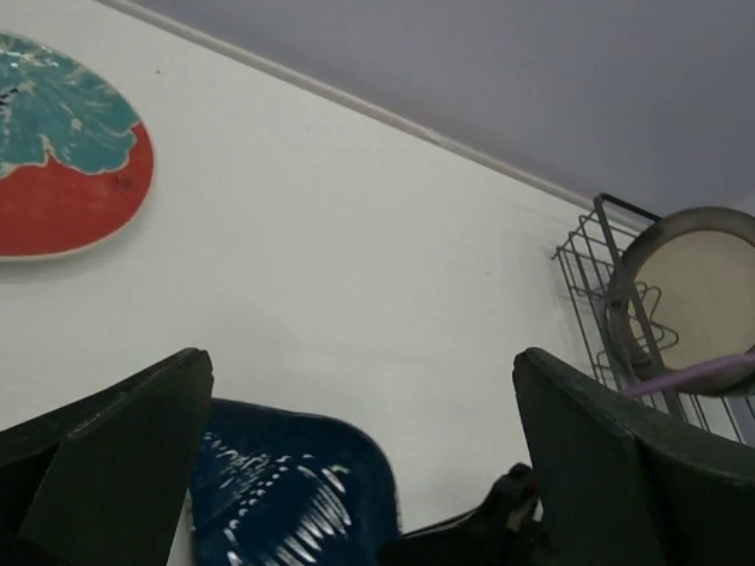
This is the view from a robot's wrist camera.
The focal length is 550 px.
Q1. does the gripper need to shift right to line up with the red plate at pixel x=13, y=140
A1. nope

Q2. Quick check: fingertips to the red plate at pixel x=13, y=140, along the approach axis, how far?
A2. 0.267m more.

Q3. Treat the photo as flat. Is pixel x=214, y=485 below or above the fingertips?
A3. Pixel x=214, y=485 appears below the fingertips in the photo.

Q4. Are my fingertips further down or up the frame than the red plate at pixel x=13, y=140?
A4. In the frame, the fingertips appear further down.

